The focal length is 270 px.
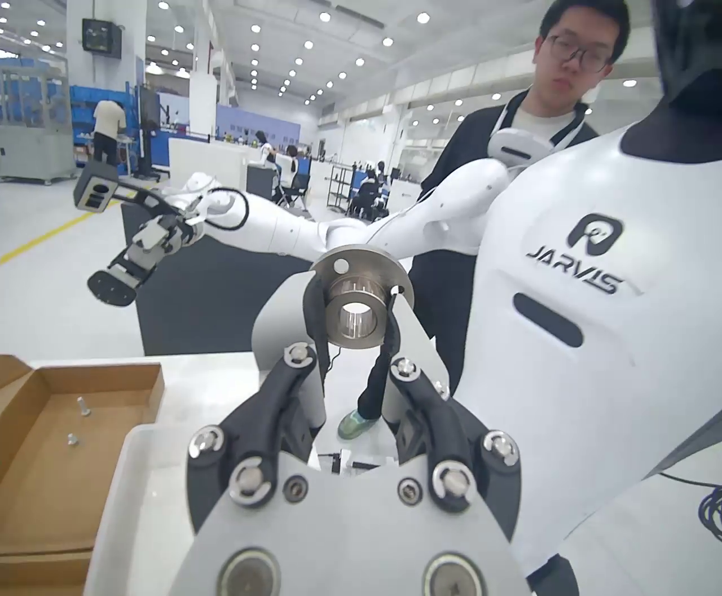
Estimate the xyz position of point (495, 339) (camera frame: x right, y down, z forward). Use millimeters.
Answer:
(152, 40, 281)

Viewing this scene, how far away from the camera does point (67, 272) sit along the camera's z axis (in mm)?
2042

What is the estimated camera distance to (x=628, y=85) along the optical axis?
2939 mm

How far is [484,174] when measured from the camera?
37.2cm

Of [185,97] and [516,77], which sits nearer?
[516,77]

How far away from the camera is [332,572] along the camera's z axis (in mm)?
47

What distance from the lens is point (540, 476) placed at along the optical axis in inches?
9.85

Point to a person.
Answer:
(469, 144)

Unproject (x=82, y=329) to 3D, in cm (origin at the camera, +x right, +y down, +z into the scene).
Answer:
(-166.3, 16.9, 156.6)

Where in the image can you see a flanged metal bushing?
(352,305)

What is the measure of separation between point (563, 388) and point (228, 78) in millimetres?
7887

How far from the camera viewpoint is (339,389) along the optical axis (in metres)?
1.62

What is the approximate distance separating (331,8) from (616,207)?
6427mm

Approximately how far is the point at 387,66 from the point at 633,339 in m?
7.63

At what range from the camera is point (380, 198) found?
538.7 cm

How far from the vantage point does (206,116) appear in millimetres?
5103

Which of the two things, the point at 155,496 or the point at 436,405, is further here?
the point at 155,496

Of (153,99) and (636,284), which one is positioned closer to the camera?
(636,284)

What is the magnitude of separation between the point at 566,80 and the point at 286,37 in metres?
7.21
